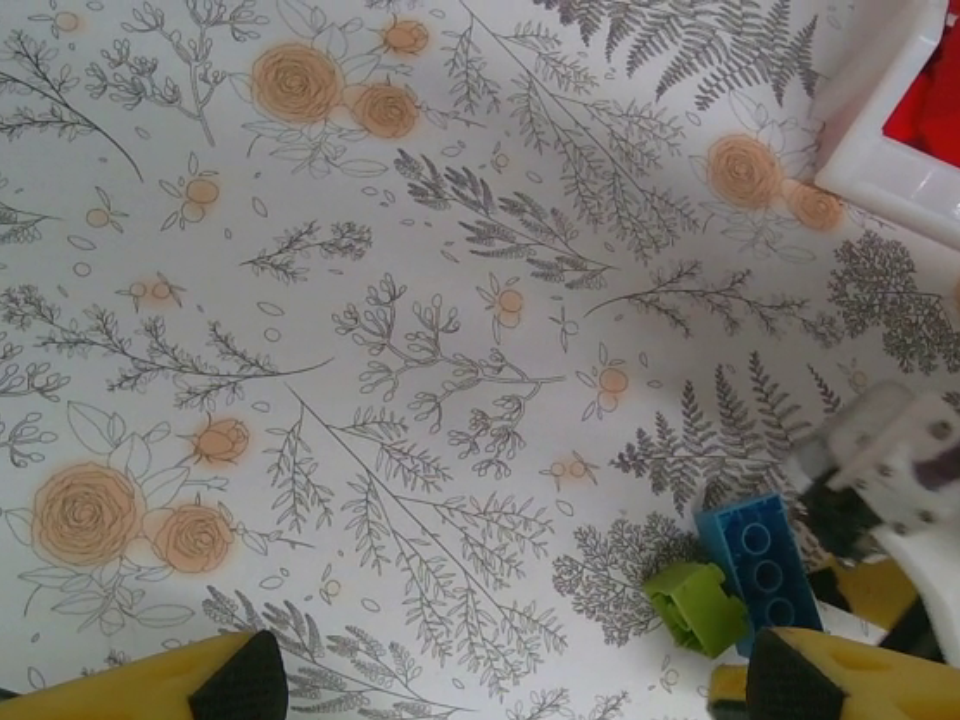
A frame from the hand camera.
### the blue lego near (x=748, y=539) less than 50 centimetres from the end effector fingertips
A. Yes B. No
A. Yes

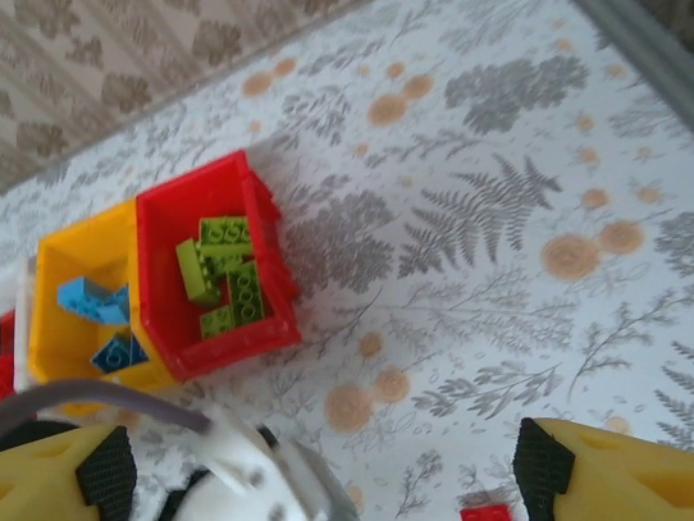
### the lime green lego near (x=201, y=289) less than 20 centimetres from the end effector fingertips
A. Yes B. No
B. No

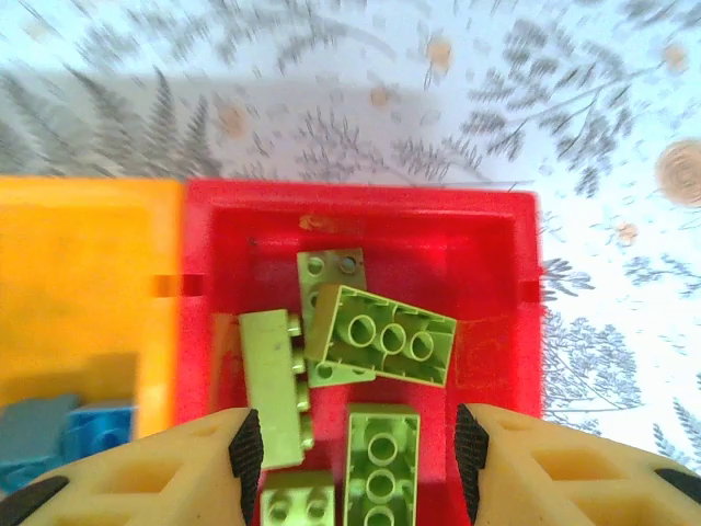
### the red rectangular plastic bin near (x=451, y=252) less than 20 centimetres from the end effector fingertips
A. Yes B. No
A. Yes

